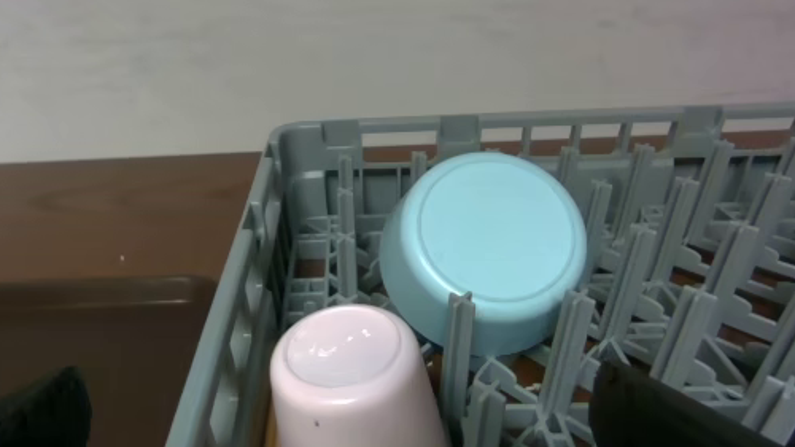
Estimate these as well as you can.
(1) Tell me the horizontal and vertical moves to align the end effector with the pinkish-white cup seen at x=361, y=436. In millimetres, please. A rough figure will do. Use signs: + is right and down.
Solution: (11, 66)
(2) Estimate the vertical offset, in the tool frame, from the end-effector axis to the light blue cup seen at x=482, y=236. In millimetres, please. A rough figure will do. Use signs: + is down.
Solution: 48
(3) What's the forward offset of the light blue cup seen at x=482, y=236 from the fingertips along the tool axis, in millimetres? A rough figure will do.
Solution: 168
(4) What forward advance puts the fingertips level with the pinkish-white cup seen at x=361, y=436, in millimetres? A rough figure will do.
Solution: 54
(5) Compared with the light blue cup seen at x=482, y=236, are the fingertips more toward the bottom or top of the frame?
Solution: bottom
